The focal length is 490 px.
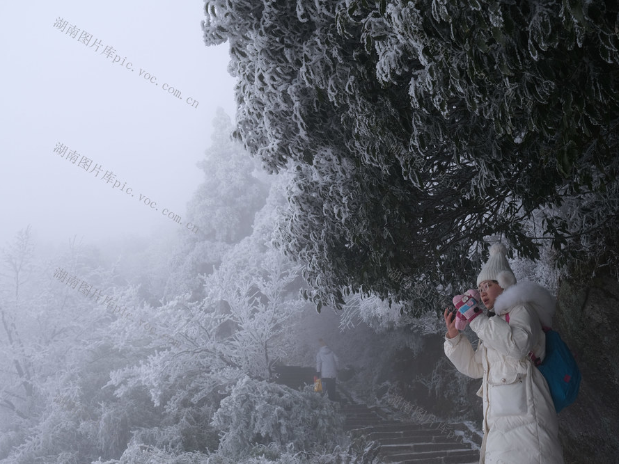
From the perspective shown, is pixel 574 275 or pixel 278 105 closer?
pixel 278 105

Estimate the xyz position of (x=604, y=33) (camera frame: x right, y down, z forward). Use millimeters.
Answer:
(1184, -799, 1957)

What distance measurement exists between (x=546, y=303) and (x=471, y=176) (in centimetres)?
167

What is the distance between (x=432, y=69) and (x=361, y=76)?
83 cm

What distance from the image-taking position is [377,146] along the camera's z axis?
3422mm

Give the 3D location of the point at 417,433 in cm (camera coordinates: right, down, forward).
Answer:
(215, 401, 969)

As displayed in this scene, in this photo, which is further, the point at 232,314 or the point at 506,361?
the point at 232,314

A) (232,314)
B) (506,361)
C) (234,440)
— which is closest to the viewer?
(506,361)

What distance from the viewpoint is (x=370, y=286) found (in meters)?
4.82

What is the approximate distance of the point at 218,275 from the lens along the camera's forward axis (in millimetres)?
14670

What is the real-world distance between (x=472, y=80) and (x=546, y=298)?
1.51 metres

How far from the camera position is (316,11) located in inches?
129

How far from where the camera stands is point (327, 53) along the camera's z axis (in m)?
3.30

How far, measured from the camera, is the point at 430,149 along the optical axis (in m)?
4.06

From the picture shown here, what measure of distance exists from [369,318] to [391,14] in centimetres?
1427

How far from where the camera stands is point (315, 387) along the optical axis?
1197 centimetres

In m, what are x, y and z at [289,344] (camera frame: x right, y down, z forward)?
(-0.68, 3.77, 16.28)

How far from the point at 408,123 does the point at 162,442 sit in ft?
32.3

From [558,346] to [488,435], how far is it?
694 millimetres

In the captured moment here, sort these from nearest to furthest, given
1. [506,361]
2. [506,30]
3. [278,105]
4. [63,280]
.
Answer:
1. [506,30]
2. [506,361]
3. [278,105]
4. [63,280]

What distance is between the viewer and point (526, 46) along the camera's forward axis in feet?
7.64

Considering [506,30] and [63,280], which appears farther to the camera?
[63,280]

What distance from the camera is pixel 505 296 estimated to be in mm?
3018
